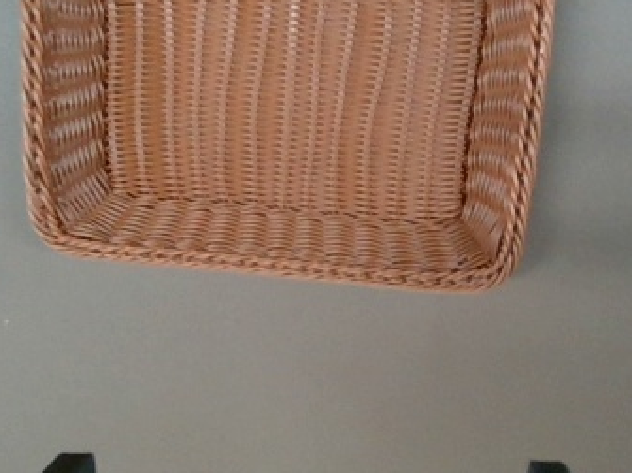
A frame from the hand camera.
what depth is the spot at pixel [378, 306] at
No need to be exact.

58 cm.

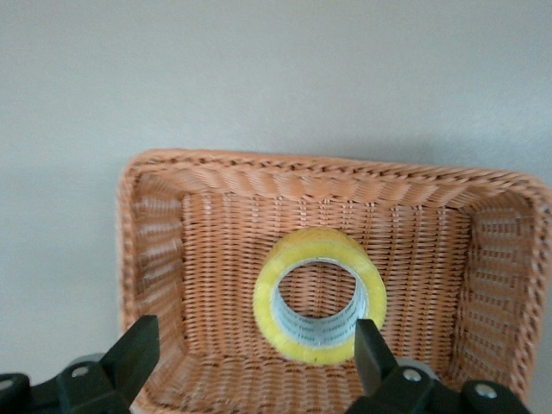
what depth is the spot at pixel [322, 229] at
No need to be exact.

31 cm.

